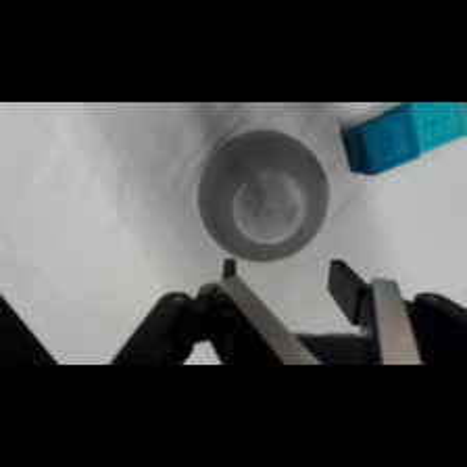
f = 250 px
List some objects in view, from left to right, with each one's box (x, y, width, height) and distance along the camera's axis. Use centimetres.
- gray cup: [198, 131, 131, 132], 28.4 cm
- blue block: [342, 125, 27, 50], 30.7 cm
- blue block: [361, 108, 60, 67], 28.6 cm
- blue block: [411, 102, 56, 50], 28.2 cm

